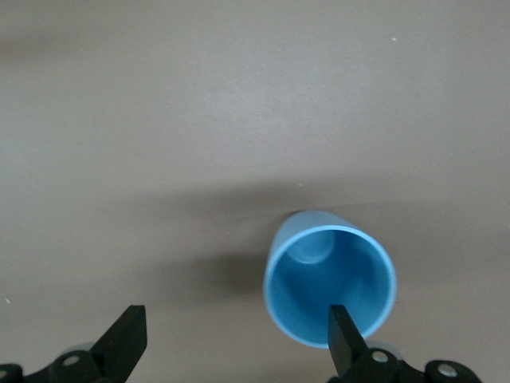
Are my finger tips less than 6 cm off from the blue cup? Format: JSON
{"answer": false}
